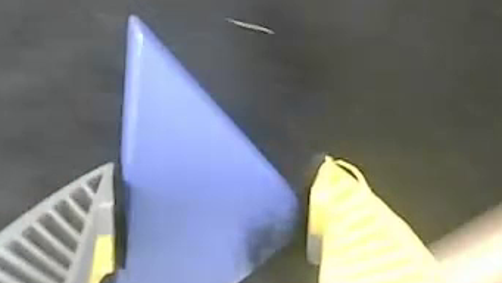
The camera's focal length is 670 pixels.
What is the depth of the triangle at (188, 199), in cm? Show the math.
Actual size: about 3.7 cm
Endpoints: (122, 196), (297, 205)
Apparent size = sqrt((297 - 122)^2 + (205 - 196)^2) = 175 px
Distance from the camera = focal length * actual size / apparent size = 670 * 3.7 / 175 = 14.2 cm
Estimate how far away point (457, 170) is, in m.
0.177
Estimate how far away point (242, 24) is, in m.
0.159
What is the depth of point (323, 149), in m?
0.174
